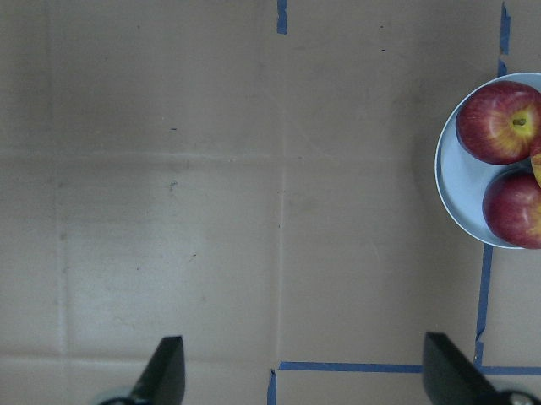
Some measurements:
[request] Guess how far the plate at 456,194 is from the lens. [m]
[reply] 0.420 m or so.
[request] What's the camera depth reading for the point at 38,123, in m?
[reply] Depth: 0.421 m.
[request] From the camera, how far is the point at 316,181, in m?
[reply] I'd estimate 0.426 m.
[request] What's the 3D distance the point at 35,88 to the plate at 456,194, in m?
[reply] Close to 0.466 m.
